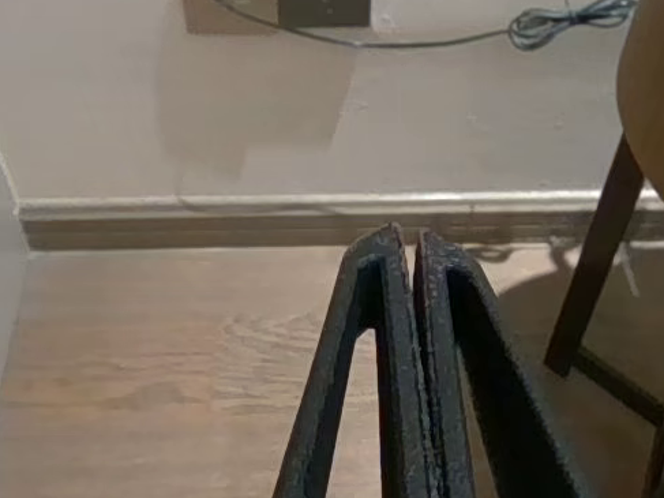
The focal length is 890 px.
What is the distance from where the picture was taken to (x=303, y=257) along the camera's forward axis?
1.063 metres

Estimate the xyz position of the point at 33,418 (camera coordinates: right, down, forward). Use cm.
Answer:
(-31.7, 17.9, 92.9)

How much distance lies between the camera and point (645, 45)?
0.537 m

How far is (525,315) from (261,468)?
346 mm

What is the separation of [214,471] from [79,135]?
0.380 metres

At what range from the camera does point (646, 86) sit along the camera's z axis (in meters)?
0.541

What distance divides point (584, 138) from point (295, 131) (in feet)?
1.025

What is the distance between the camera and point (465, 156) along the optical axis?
979mm

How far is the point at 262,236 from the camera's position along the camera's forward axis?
1069 mm

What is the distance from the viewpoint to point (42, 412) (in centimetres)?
93.3

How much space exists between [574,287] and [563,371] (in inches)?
5.21

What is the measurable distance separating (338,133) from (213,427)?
33.8 centimetres

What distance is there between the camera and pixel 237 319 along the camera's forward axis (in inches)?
39.66

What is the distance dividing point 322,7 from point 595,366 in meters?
0.464

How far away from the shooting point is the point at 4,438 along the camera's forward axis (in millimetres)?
915

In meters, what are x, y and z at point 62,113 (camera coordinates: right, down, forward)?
(-0.279, -0.139, 0.917)

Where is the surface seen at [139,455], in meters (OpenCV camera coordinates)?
(-0.199, 0.212, 0.905)

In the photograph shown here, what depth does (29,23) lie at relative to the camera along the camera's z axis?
0.826m
